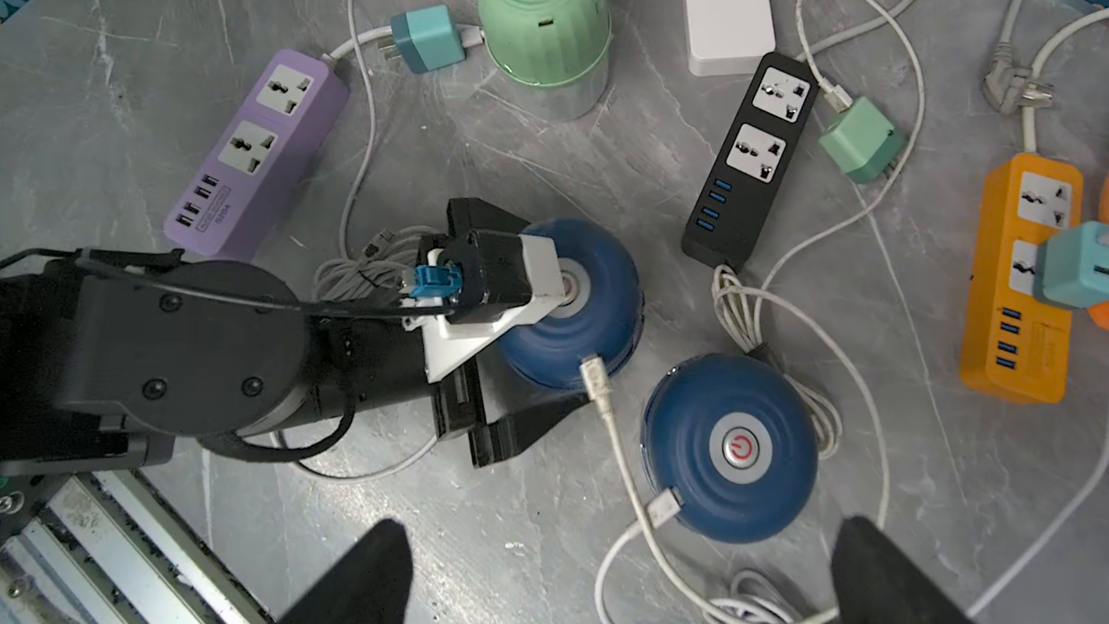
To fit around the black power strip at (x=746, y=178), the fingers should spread 1.9 inches.
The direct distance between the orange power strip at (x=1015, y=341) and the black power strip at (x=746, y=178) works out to 7.7 inches.
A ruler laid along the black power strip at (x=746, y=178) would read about 6.4 inches.
